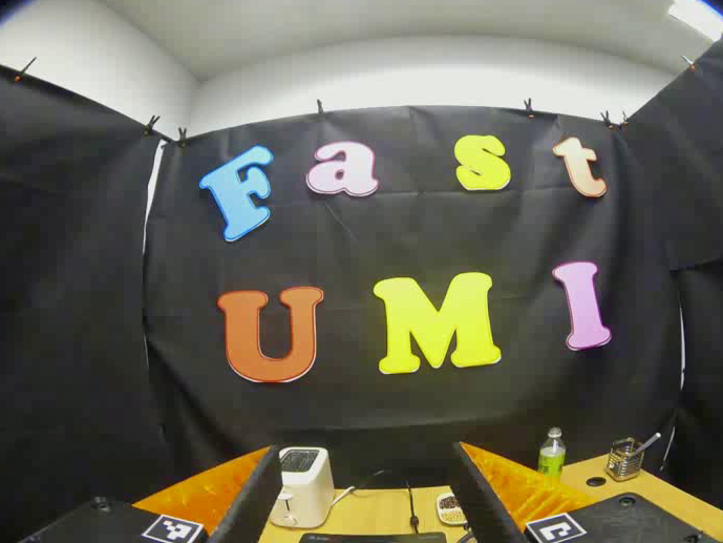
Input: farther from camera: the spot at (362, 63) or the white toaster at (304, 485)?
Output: The spot at (362, 63).
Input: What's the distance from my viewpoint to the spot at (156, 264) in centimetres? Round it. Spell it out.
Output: Ninety-five centimetres.
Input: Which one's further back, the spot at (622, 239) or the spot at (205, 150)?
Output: The spot at (205, 150).
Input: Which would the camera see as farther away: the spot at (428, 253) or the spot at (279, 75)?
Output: The spot at (279, 75).
